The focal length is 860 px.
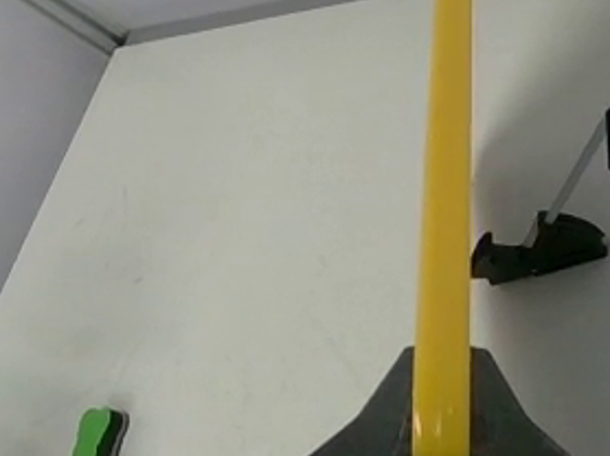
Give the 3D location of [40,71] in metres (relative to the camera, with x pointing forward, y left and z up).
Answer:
(1.024, 0.289, 0.174)

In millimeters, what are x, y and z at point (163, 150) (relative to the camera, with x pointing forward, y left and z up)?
(825, 126, 71)

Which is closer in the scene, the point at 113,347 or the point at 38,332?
the point at 113,347

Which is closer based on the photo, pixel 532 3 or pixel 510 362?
pixel 510 362

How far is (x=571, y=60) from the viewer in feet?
1.634

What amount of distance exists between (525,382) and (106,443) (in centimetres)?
35.3

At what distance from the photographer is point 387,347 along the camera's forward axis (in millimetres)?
503

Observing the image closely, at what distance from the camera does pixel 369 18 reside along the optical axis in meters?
0.674

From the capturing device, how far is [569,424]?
0.393 meters

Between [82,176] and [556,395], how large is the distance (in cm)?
64.2

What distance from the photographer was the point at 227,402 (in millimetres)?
589

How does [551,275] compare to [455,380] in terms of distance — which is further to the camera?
[551,275]

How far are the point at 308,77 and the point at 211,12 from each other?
0.787ft

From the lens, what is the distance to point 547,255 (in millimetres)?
428

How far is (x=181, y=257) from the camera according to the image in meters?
0.718

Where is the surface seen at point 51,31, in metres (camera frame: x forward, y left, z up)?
(1.030, 0.278, 0.219)

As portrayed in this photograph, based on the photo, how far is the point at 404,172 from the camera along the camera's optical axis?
0.562 meters

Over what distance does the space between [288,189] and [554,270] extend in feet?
0.851

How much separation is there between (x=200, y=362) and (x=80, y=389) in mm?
158

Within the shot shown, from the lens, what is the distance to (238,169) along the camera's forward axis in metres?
0.713

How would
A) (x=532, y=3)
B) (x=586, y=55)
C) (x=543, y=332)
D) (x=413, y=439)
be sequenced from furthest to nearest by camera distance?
(x=532, y=3) → (x=586, y=55) → (x=543, y=332) → (x=413, y=439)

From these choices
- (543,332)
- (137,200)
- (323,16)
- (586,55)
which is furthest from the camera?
(137,200)

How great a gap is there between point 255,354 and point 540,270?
22.8 cm
